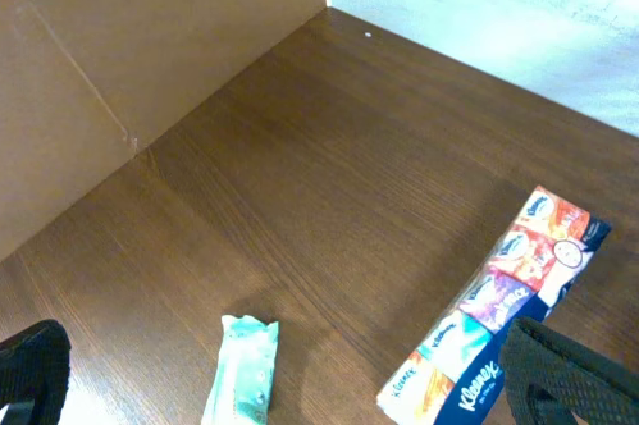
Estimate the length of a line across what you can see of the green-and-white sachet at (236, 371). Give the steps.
True size ≈ 5.4 cm
Opposite edges: (217, 368), (272, 377)
Size in pixels = √((272 − 217)² + (377 − 368)²) = 56 px
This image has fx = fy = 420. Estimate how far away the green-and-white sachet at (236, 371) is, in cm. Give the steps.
Distance from the camera = focal length × true size ÷ size in pixels = 420 × 5.4 ÷ 56 = 40.5 cm
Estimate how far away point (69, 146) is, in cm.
52.5
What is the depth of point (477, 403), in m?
0.33
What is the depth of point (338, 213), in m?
0.51
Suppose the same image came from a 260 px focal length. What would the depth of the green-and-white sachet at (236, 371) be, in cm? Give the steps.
Distance from the camera = focal length × true size ÷ size in pixels = 260 × 5.4 ÷ 56 = 25.1 cm
